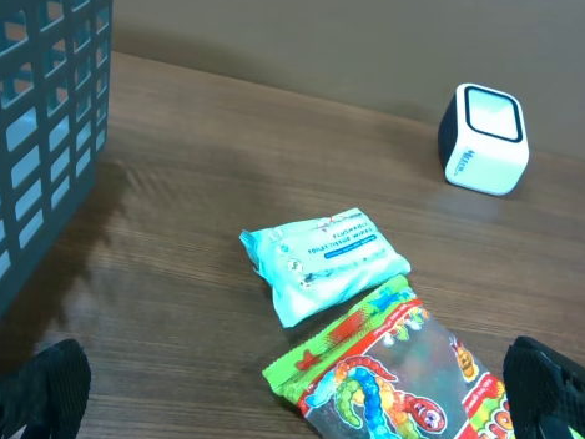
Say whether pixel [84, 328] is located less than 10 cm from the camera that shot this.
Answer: No
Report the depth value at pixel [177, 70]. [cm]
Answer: Around 56.3 cm.
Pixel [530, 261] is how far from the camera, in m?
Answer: The camera is 0.405 m from pixel [530, 261].
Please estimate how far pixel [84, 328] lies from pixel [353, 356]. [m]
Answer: Best guess: 0.167 m.
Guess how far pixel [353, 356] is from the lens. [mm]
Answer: Roughly 246 mm.
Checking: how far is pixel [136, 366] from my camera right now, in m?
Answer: Estimated at 0.242 m.
